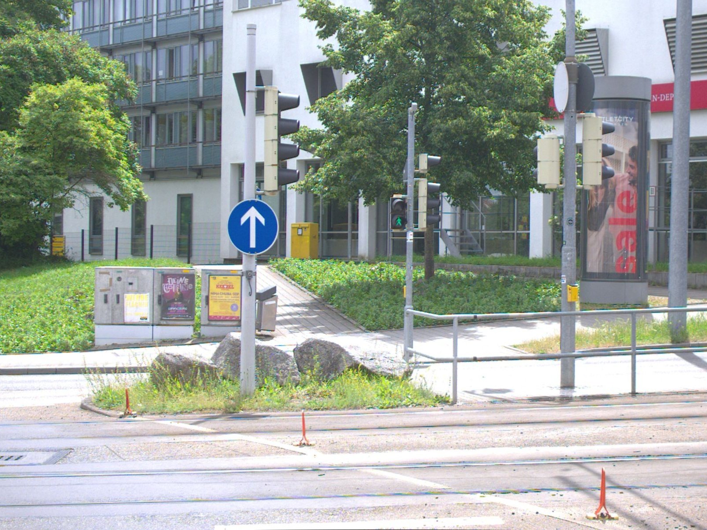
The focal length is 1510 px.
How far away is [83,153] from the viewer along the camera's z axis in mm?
50191

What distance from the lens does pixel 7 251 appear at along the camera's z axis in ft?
178

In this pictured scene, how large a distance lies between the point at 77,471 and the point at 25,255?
132ft

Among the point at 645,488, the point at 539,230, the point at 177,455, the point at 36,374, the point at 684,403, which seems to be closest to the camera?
the point at 645,488

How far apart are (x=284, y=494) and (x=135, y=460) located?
2540 mm

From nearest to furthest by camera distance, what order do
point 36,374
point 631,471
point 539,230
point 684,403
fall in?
point 631,471 < point 684,403 < point 36,374 < point 539,230

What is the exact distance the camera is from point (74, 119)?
49.2m

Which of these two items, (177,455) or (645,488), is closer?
(645,488)

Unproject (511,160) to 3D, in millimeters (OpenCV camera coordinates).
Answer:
(3975, -2595, 37950)

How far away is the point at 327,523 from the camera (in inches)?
358

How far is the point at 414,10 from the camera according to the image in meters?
33.8

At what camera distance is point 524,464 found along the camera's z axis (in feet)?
37.6

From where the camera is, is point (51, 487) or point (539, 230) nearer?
point (51, 487)

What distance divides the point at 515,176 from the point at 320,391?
17131 mm

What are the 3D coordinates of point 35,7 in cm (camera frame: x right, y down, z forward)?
(-1242, -1000, 5932)

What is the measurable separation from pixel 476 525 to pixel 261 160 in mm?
45663

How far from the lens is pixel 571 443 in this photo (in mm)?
12591

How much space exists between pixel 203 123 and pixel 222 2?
5.44 meters

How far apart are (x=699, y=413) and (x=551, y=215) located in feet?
95.8

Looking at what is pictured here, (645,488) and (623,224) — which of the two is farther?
(623,224)

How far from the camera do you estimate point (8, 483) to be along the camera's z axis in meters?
11.2

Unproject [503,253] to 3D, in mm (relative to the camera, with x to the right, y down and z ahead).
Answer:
(4528, -341, 45638)

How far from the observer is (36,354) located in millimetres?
29216
